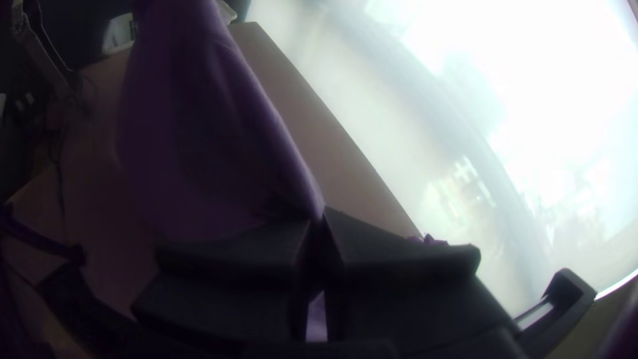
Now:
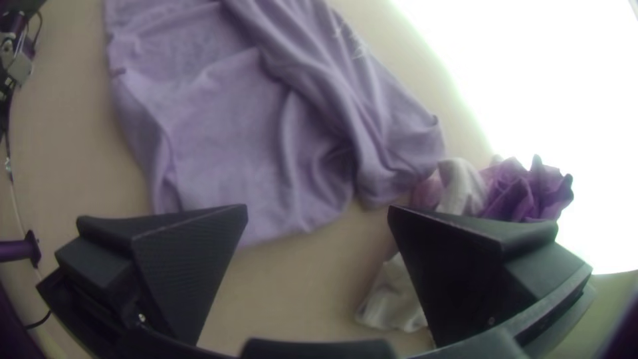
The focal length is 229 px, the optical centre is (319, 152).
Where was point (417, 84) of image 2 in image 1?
[353, 194]
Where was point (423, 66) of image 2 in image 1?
[361, 181]
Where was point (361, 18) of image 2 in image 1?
[320, 152]
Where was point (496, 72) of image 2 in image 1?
[429, 173]
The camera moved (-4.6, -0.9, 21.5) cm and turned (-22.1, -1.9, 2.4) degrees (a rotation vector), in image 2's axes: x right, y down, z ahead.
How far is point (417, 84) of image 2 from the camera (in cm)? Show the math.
In image 1: (353, 194)
Lens distortion: too large to triangulate
Estimated depth ≈ 30.1 cm
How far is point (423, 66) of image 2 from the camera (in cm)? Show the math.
In image 1: (361, 181)
Lens distortion: too large to triangulate
Estimated depth ≈ 31.4 cm
